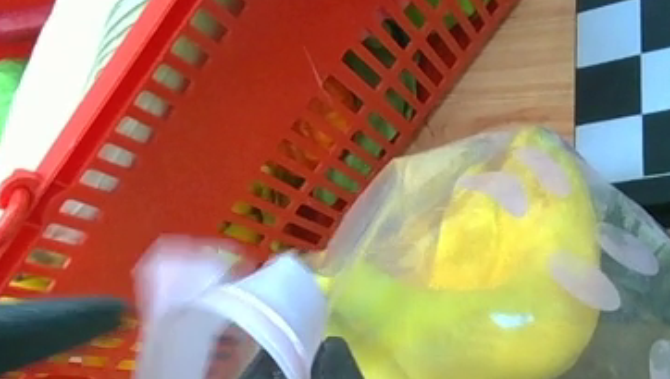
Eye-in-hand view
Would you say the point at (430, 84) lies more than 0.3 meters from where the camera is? yes
